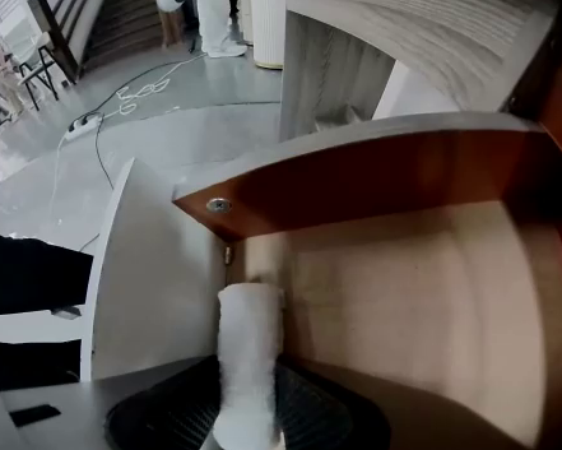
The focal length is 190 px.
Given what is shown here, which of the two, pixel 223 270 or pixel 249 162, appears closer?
pixel 249 162

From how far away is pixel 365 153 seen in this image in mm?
75

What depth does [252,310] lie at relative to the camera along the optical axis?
3.79 inches

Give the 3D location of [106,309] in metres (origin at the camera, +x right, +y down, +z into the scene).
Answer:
(-0.067, 0.030, 0.051)

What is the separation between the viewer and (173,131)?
745 millimetres

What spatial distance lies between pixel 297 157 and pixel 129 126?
0.974 m

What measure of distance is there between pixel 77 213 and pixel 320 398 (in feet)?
4.404

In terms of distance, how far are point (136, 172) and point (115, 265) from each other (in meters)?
0.046

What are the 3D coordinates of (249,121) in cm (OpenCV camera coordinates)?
(-12.0, -43.2, 76.8)

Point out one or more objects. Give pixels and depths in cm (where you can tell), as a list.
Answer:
- white roll [250, 338]: 9.0 cm
- open drawer [419, 306]

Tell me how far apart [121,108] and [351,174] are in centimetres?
115.8

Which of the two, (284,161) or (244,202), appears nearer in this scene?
(284,161)

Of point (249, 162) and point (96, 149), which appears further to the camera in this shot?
point (96, 149)

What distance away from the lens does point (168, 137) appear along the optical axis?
759mm

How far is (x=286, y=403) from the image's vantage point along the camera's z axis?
7.2cm

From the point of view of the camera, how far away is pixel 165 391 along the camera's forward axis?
0.149 ft

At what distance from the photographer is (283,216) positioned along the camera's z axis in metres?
0.112

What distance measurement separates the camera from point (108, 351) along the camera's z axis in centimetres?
4.4
